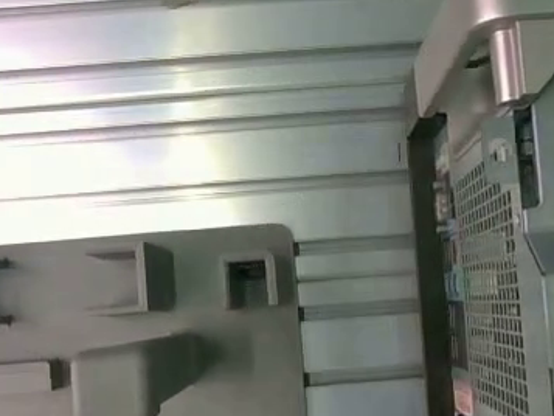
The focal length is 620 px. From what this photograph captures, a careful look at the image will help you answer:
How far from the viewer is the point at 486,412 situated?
273mm

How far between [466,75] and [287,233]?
0.148 meters

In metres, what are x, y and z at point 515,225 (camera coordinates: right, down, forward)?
(0.089, 0.006, 0.223)

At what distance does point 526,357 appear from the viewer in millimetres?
217

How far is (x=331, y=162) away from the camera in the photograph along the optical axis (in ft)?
1.249

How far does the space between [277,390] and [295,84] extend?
18.6 centimetres

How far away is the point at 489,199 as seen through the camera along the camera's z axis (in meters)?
0.258

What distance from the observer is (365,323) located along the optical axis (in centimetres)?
36.5

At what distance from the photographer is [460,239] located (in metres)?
0.309

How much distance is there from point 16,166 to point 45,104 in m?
0.042

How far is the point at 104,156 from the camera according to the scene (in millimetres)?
390

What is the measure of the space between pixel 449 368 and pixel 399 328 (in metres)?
0.039

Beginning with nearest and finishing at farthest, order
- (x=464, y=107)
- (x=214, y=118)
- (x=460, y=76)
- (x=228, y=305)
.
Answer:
(x=460, y=76) < (x=464, y=107) < (x=228, y=305) < (x=214, y=118)

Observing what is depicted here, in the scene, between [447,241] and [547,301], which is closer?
[547,301]

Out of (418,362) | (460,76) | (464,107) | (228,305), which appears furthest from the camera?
(418,362)

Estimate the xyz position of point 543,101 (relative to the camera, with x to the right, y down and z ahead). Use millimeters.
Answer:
(98, -39, 223)

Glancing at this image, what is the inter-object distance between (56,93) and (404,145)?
0.708ft

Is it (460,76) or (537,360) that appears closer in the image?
(537,360)

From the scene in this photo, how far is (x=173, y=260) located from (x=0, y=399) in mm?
130

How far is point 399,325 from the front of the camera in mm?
363

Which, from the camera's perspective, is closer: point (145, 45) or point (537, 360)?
point (537, 360)

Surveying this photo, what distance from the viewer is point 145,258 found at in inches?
13.18

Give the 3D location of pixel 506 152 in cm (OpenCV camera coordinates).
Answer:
(8.4, -2.0, 22.1)
